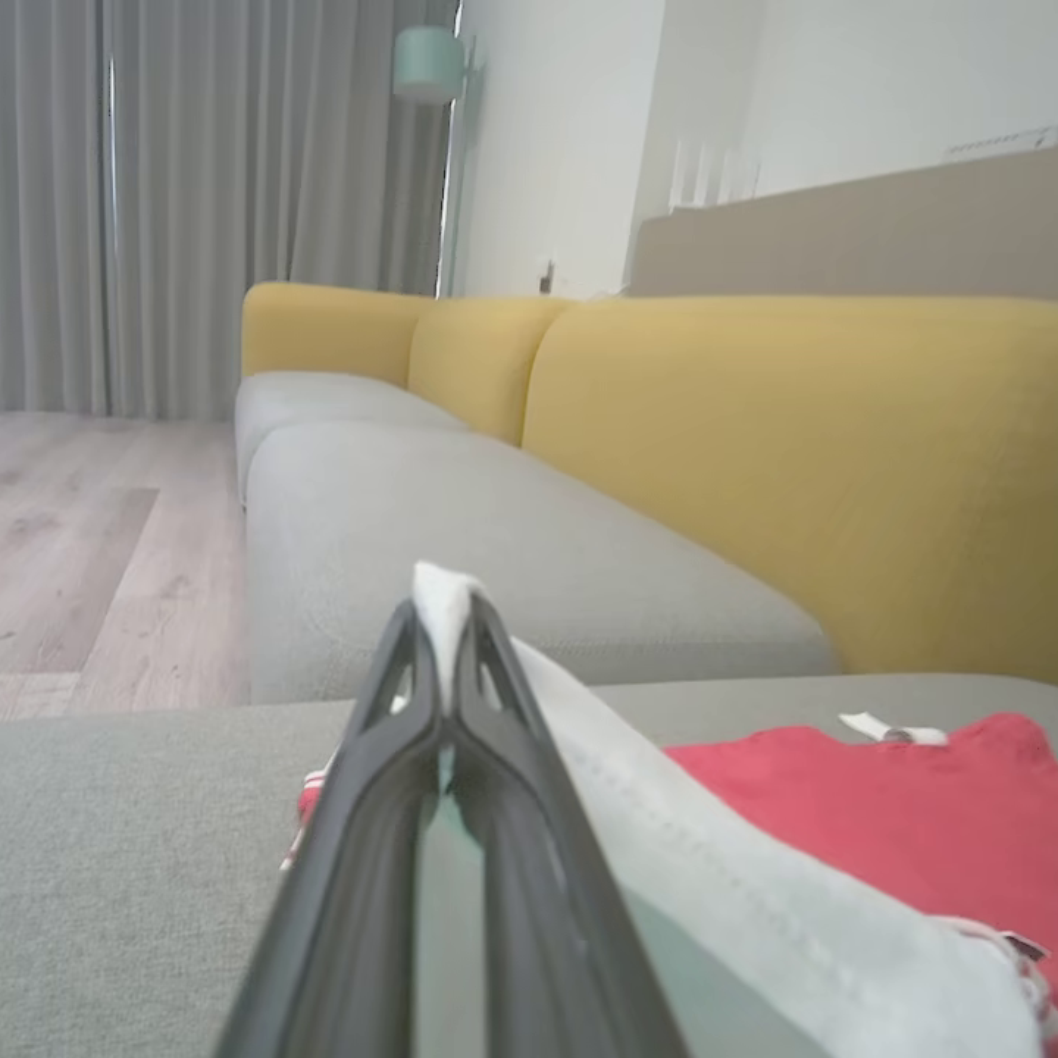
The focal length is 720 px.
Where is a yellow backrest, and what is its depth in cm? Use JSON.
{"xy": [922, 453], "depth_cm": 69.4}
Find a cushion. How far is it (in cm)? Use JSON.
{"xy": [373, 497], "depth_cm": 93.8}
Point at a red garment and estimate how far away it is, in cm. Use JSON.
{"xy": [974, 795], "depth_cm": 36.2}
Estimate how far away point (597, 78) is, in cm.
201.8
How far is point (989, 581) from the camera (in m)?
0.668
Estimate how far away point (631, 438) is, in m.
1.202
